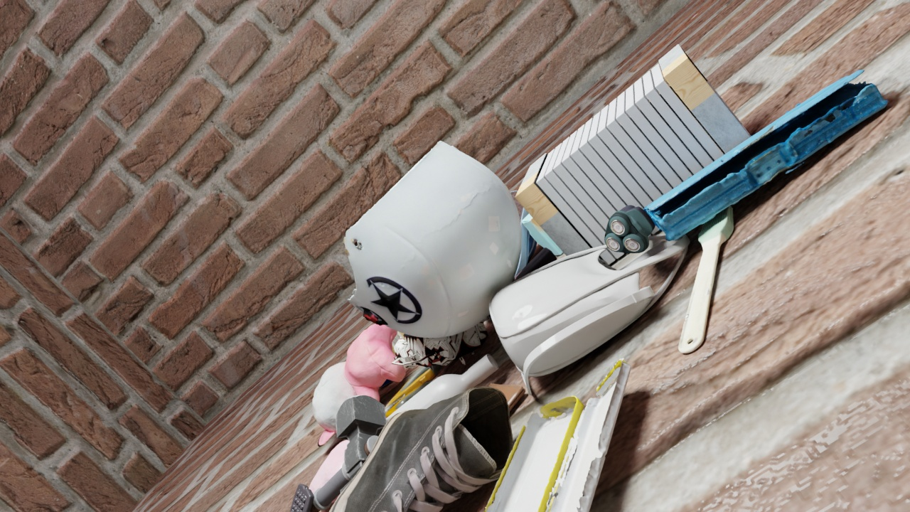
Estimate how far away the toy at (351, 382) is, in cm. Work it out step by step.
Endpoints: (393, 329), (319, 445)
Physical span ≈ 23.0 cm
Apparent span = sqrt((393 - 319)^2 + (445 - 329)^2) = 138 px
Focal length ≈ 650 px
Depth = focal length * physical span / apparent span = 650 * 23.0 / 138 = 108.3 cm
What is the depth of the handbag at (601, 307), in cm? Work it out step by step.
Endpoints: (517, 368), (685, 235)
Physical span ≈ 22.4 cm
Apparent span = sqrt((685 - 517)^2 + (368 - 235)^2) = 214 px
Depth = focal length * physical span / apparent span = 650 * 22.4 / 214 = 68.0 cm
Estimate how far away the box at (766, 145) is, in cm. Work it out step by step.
Endpoints: (658, 228), (873, 85)
Physical span ≈ 26.2 cm
Apparent span = sqrt((873 - 658)^2 + (228 - 85)^2) = 258 px
Depth = focal length * physical span / apparent span = 650 * 26.2 / 258 = 66.0 cm
